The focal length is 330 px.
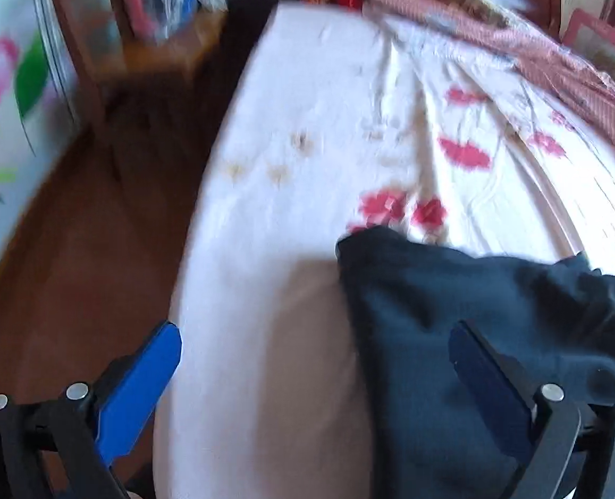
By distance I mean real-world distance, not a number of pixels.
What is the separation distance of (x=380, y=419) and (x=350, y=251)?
13.9 cm

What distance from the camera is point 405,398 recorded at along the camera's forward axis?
0.181 meters

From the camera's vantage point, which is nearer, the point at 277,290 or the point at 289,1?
the point at 277,290

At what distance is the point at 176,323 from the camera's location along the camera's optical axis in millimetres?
255

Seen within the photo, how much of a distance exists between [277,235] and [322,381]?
14.8cm

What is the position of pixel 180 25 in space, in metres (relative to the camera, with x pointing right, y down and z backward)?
(-0.445, -0.767, -0.871)

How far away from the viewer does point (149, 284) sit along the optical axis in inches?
33.66

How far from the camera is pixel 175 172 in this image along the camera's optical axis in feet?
3.658

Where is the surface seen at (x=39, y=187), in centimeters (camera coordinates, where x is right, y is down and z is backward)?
(-96.1, -20.8, -86.3)

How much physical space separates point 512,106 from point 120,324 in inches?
45.00

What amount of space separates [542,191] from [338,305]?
375 millimetres

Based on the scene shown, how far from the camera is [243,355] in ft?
0.803

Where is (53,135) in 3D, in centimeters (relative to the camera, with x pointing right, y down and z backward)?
(-98.4, -42.3, -92.4)

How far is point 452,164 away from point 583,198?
0.923 feet

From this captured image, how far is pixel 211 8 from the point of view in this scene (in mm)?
1100

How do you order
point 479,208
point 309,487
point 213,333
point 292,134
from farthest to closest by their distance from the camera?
point 292,134, point 479,208, point 213,333, point 309,487

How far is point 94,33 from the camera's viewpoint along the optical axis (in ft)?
2.948

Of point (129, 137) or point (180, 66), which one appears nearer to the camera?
point (180, 66)

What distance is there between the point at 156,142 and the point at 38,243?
0.583 m

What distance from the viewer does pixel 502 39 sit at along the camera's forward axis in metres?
0.844

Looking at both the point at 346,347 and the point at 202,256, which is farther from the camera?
the point at 202,256

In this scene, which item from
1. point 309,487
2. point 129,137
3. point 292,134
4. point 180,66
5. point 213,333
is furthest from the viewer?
point 129,137

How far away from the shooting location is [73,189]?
102.5 centimetres
